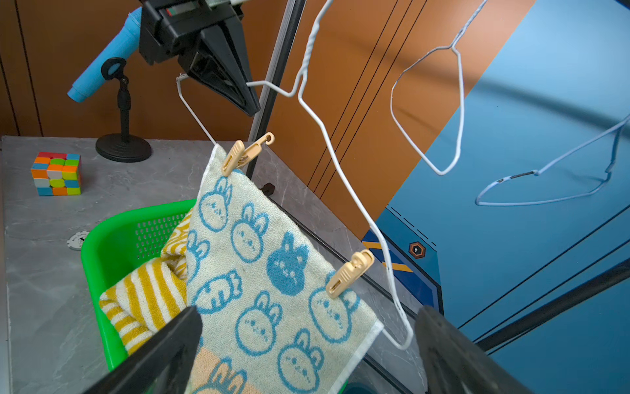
What depth would a depth sensor at the camera report for the surface at column 510, row 210?
Answer: 487mm
What's the as-the-crow-flies distance from the surface at column 510, row 210 to the surface at column 412, row 82?
Answer: 361mm
Is the surface at column 499, row 264 more than 1000mm from where the picture was taken?
Answer: no
How far apart are the surface at column 266, row 233 and the surface at column 136, row 165 in real space, point to point?
Answer: 520mm
camera to the surface at column 412, row 82 distance pls
Answer: 574mm
Need the farther of the surface at column 301, row 290 and the surface at column 455, row 68 from the camera.
Answer: the surface at column 455, row 68
Is the gap between the camera and the surface at column 266, row 233 smaller than 400mm?
Answer: yes
